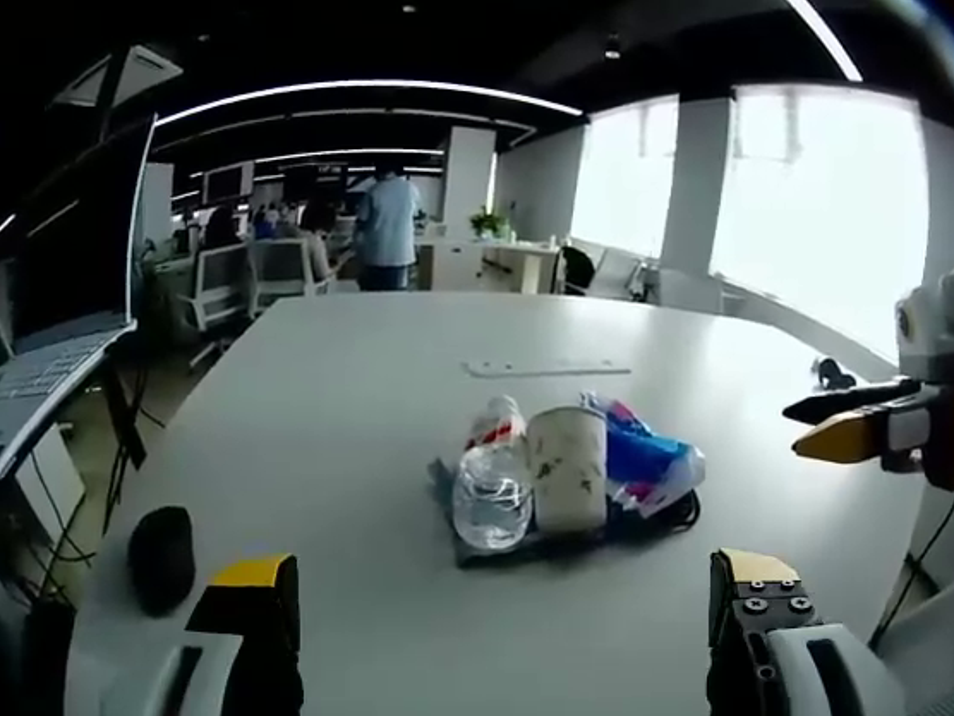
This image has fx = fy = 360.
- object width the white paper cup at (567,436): 0.053 meters
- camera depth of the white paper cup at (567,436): 0.262 meters
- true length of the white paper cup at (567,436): 0.093 meters
